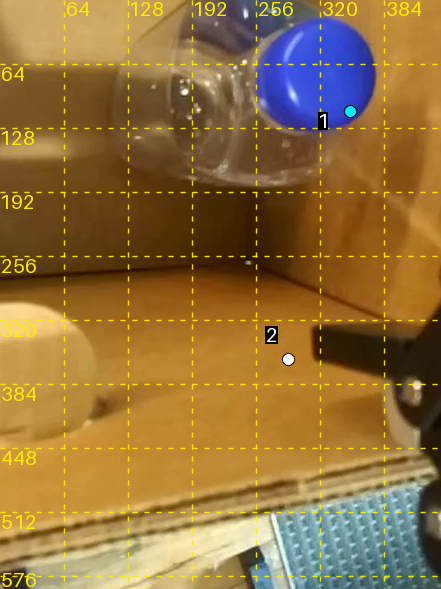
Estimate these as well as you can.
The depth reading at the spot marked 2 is 20.9 cm.
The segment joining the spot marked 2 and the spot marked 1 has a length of 7.2 cm.
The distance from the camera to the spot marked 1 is 20.3 cm.
